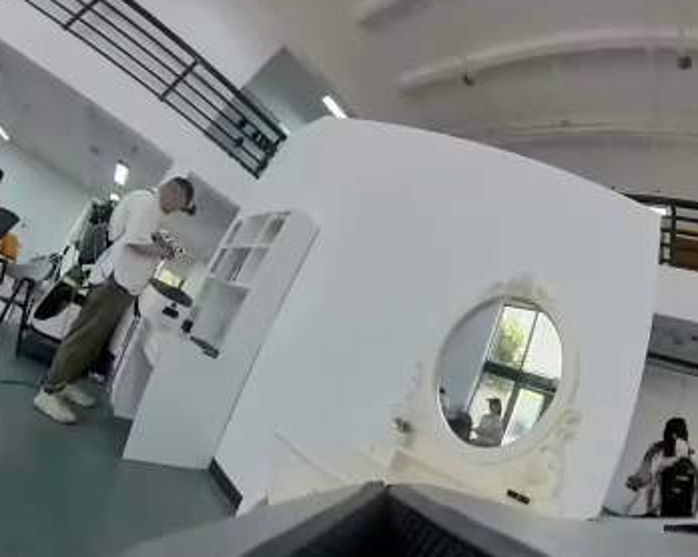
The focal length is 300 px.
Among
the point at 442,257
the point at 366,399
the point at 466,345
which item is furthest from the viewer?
the point at 442,257

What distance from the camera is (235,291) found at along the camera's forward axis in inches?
94.24

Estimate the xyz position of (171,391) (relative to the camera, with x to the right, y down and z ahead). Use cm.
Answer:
(-107.9, 63.3, 161.4)

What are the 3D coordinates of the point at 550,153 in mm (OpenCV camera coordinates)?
(3810, -2617, 5116)

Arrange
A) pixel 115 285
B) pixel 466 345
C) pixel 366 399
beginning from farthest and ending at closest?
pixel 115 285, pixel 366 399, pixel 466 345

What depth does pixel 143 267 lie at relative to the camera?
1.822m

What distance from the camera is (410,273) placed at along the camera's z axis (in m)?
1.489

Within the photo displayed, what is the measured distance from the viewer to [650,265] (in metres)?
0.808

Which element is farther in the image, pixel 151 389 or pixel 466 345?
pixel 151 389

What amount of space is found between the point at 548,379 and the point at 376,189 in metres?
1.657

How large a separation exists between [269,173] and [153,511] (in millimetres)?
3778

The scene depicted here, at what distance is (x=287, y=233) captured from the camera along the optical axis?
2.155 metres

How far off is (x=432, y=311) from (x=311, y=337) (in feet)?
2.475

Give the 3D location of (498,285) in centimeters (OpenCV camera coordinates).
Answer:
(58.9, 1.3, 111.6)

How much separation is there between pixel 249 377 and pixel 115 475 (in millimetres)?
1011

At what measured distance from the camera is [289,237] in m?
2.168

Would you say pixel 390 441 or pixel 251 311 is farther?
pixel 251 311

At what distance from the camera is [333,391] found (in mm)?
1402

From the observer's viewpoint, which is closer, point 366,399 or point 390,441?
point 390,441

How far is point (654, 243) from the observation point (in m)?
0.833

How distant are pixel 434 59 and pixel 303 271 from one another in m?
5.336

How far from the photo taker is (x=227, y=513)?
4.447 feet

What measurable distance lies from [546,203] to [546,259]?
1.035 feet
